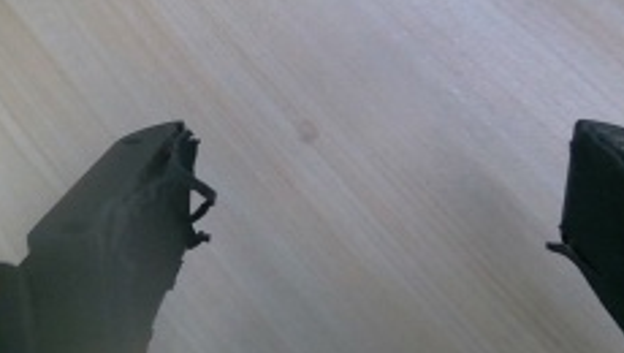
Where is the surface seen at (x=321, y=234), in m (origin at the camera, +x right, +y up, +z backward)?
(0.003, -0.015, -0.160)

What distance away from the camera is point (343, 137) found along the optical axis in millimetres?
161

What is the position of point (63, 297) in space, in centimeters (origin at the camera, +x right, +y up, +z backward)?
(-2.8, -1.4, -6.9)

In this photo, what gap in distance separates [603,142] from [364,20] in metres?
0.09

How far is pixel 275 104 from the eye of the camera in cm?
16.6

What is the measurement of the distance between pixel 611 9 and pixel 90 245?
13.8 centimetres

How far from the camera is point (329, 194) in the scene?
161 millimetres

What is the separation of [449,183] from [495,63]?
3.4 centimetres

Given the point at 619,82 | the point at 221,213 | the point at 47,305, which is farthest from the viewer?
the point at 221,213

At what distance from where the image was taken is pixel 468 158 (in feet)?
0.50

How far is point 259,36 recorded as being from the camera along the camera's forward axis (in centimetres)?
16.8

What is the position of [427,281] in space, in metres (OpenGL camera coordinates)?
(0.030, -0.026, -0.153)

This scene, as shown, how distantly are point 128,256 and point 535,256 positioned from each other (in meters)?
0.11

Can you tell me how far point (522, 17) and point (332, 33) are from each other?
51 mm

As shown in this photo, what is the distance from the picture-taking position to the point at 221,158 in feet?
0.55

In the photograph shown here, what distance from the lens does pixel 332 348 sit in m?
0.16

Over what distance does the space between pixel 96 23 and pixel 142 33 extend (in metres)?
0.02

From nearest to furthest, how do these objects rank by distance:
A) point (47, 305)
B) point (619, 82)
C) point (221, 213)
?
point (47, 305) < point (619, 82) < point (221, 213)

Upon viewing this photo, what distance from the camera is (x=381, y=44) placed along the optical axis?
0.16 metres

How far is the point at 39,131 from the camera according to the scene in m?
0.18

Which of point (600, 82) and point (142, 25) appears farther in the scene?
point (142, 25)

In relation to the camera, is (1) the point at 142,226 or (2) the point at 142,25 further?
(2) the point at 142,25
